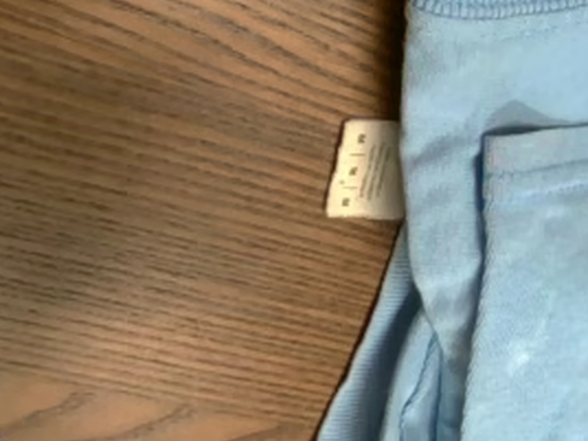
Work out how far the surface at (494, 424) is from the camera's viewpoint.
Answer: 20 cm
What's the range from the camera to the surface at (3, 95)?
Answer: 16 cm
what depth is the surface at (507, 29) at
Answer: 17 cm
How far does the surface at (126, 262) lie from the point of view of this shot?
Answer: 18 cm
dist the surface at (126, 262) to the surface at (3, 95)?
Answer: 5 cm
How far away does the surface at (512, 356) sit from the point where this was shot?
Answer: 19 cm
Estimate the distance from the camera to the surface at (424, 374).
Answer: 21 cm
